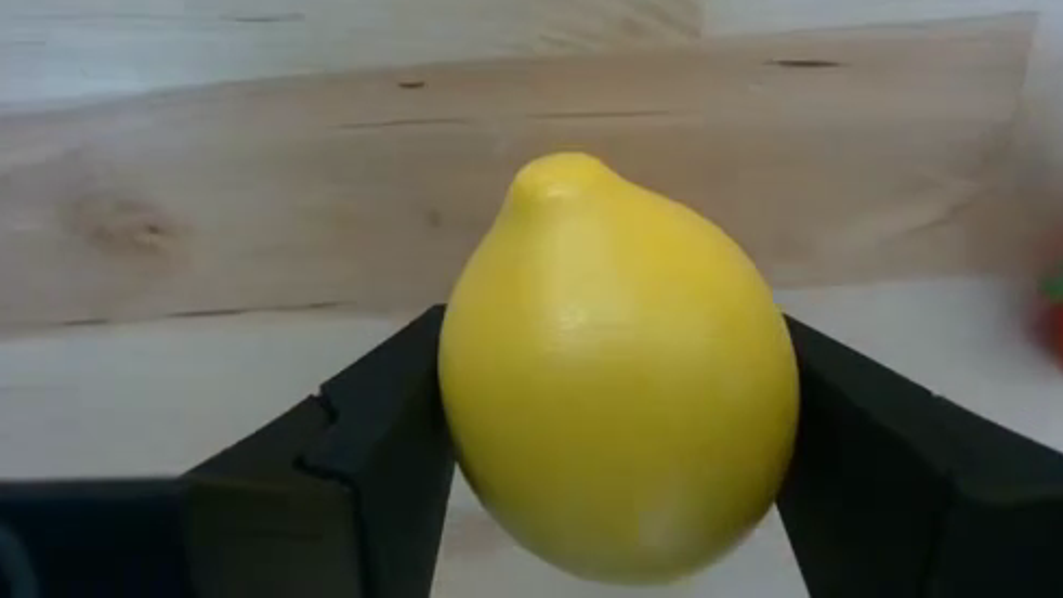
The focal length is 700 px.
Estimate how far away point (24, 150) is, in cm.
12.2
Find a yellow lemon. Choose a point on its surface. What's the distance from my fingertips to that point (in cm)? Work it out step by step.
Where the fingertips would meet: pixel (601, 337), depth ≈ 11.0 cm
Yellow lemon: pixel (620, 380), depth ≈ 7.5 cm
Forward = object depth - fingertip depth = 7.5 - 11.0 = -3.5 cm
Right of the fingertips ≈ -0.1 cm
Down from the fingertips ≈ -0.1 cm
Distance = sqrt(forward^2 + right^2 + down^2) = sqrt((-3.5)^2 + (-0.1)^2 + (-0.1)^2) = 3.5 cm
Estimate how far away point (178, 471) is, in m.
0.151
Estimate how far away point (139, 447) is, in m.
0.149
